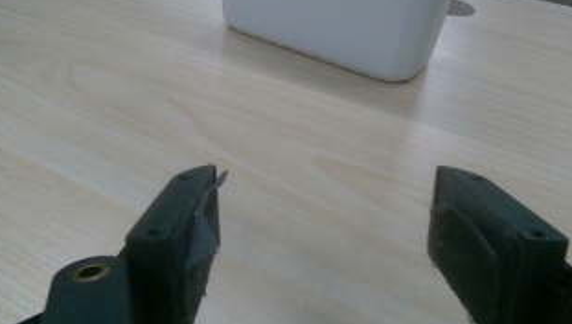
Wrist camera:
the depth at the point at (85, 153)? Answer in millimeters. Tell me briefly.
Relative to the camera, the point at (85, 153) sits at a depth of 181 millimeters.
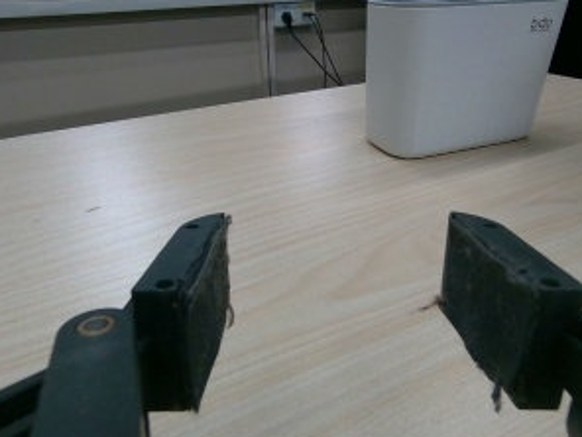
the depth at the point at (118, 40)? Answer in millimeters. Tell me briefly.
Relative to the camera, the point at (118, 40) sits at a depth of 1406 millimeters.
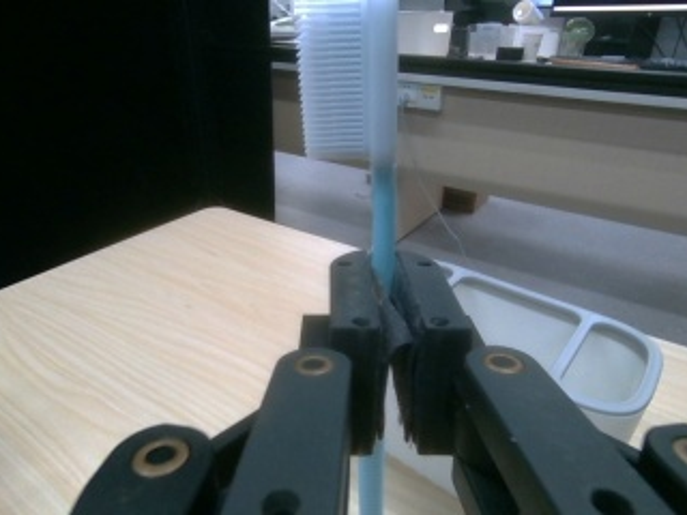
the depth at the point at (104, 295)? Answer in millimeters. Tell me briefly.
Relative to the camera, the point at (104, 295) sits at a depth of 472 millimeters.
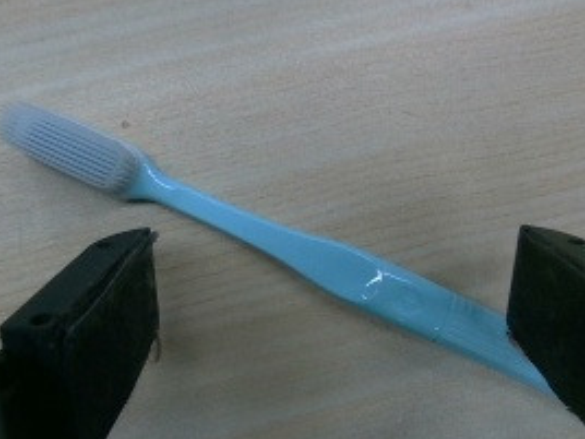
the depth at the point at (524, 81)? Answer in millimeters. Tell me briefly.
Relative to the camera, the point at (524, 81) sits at a depth of 115 millimeters.
